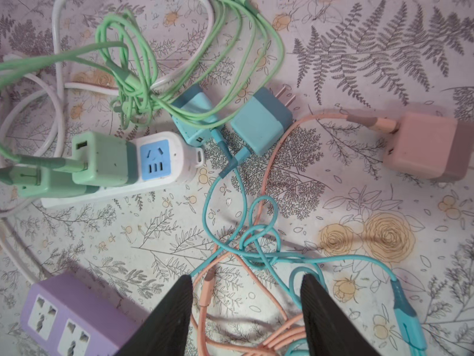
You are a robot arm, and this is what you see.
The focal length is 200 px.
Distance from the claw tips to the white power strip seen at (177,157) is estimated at 13.9 cm.
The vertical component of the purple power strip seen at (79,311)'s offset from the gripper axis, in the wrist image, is 12.3 cm down.
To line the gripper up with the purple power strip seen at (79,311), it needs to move 17.5 cm left.
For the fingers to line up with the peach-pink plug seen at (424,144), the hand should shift 13.3 cm right.
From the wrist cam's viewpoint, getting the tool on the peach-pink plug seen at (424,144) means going up.
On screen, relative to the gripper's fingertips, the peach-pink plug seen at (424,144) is higher.
